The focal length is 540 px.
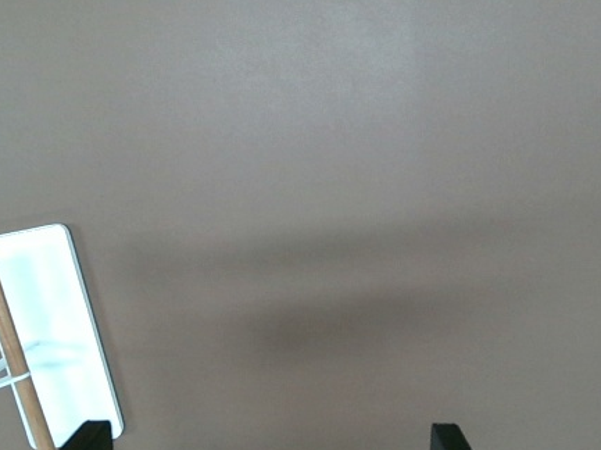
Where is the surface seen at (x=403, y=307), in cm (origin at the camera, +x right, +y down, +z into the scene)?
(10.4, 8.3, 54.1)

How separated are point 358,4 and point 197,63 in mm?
158

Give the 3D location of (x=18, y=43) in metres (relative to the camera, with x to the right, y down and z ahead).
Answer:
(-0.269, -0.173, 0.515)

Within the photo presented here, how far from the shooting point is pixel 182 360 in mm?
567

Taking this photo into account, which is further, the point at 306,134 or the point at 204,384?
the point at 204,384

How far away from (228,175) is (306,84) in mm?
115

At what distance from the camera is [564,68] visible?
488 millimetres

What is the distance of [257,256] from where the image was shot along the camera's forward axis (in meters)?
0.54

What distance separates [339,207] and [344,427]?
0.24m

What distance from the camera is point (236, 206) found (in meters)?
0.53

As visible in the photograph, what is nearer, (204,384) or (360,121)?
(360,121)

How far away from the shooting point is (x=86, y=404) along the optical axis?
22.89 inches

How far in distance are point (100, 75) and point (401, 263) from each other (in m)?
0.34

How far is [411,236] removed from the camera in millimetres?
527

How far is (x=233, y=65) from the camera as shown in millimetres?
507

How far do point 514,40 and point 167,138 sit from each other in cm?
33.6

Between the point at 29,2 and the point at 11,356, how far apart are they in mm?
326

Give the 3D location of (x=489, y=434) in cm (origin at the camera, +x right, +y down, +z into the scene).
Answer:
(20.0, 22.1, 56.1)

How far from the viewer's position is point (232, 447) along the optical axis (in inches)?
22.93

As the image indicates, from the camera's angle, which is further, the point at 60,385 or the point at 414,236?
the point at 60,385

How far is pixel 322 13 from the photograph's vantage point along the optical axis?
1.617ft
